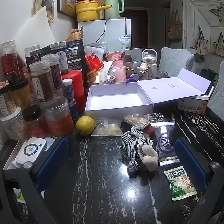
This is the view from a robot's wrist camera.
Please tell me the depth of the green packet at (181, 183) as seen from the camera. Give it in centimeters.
The green packet at (181, 183) appears at a camera distance of 20.6 centimeters.
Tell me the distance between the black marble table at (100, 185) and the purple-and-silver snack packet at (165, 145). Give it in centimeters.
distance from the black marble table at (100, 185) to the purple-and-silver snack packet at (165, 145) is roughly 17.2 centimeters
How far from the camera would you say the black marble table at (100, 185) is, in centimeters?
The distance between the lens and the black marble table at (100, 185) is 22.8 centimeters.
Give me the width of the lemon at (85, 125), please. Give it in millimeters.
The physical width of the lemon at (85, 125) comes out to 56 millimeters.
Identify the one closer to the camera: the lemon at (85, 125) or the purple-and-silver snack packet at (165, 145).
The lemon at (85, 125) and the purple-and-silver snack packet at (165, 145) differ in depth, and the closer of them is the purple-and-silver snack packet.
